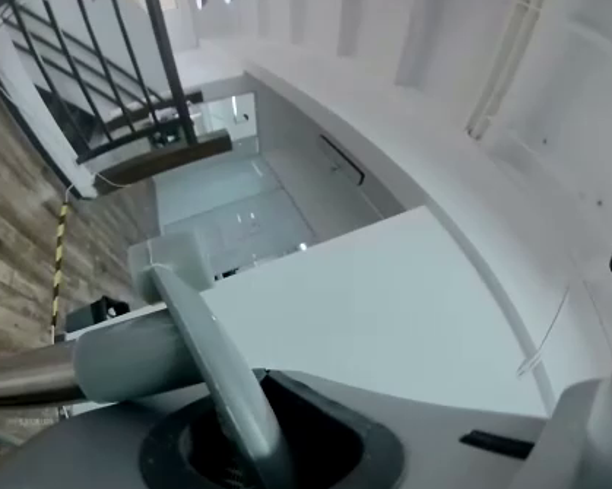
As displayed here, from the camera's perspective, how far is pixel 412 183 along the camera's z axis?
1367mm

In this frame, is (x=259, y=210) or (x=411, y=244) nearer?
(x=411, y=244)

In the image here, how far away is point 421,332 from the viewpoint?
2.879 feet

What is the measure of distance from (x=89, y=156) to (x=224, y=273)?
231.5 cm

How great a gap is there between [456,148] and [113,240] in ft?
10.332

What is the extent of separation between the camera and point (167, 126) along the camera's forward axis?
4.269ft

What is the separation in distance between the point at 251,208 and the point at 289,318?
327.2cm

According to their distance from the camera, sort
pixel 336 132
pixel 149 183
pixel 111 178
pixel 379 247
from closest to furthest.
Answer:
pixel 379 247, pixel 111 178, pixel 336 132, pixel 149 183

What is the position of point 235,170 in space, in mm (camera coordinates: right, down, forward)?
(-1421, -1587, 4364)

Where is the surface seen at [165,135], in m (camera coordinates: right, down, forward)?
(-3.078, -2.599, 4.157)

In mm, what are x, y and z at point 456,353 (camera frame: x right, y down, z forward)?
(676, 457, 837)

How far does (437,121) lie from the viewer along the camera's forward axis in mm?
1987

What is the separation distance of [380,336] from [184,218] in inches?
146.39

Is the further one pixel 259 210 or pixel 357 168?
pixel 259 210

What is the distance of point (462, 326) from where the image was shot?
0.913 metres

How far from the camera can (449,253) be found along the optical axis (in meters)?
1.138

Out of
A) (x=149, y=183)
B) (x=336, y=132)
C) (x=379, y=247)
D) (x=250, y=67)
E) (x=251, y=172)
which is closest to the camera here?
(x=379, y=247)

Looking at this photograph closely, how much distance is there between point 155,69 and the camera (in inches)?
72.06

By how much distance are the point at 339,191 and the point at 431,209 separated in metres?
2.297

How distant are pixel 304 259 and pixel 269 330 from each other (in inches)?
14.16

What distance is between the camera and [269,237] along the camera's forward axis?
3.544 meters

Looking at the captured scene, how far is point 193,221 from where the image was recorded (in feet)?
11.556
